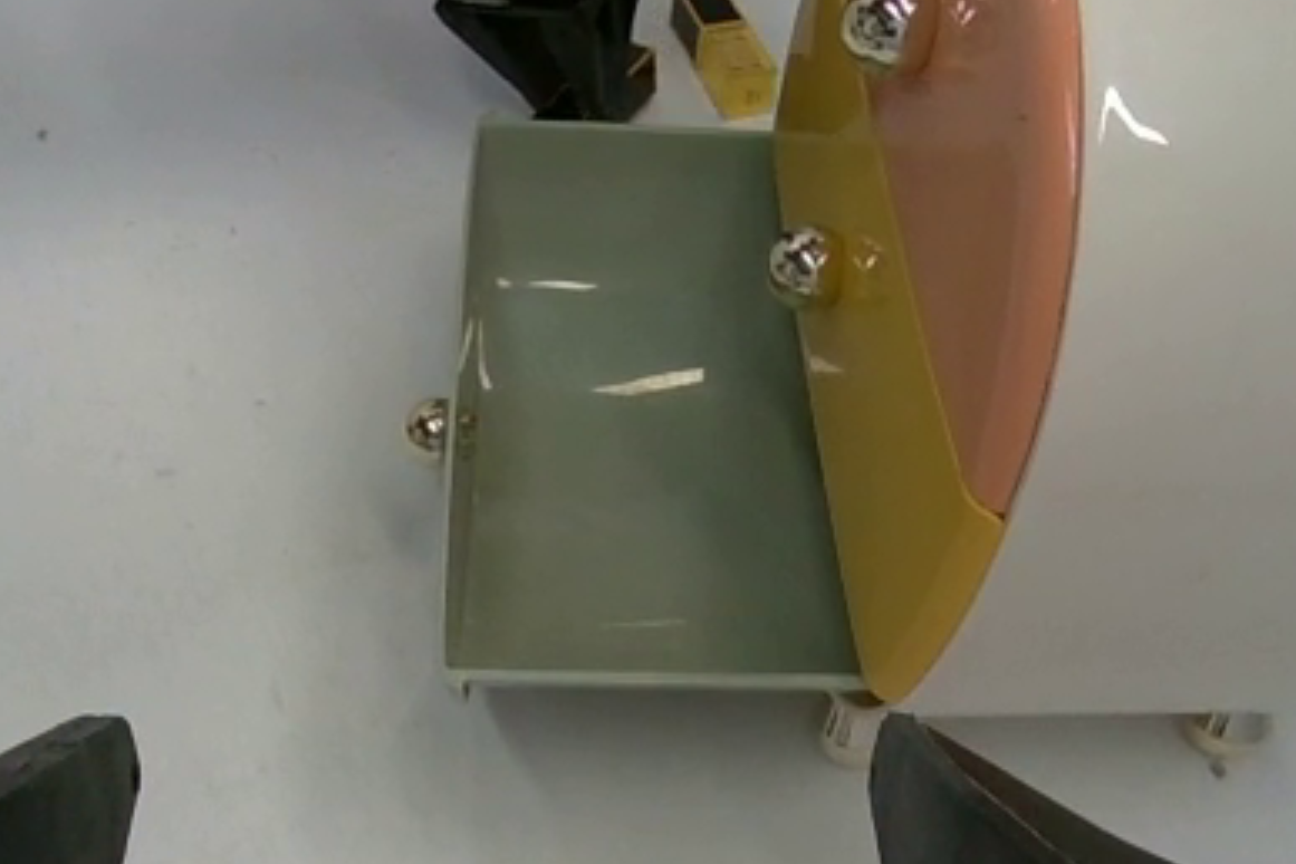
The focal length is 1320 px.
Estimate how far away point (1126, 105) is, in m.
0.231
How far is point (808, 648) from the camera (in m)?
0.390
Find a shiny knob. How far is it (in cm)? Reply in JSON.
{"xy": [885, 28], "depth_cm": 28.7}
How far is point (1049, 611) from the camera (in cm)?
28.9
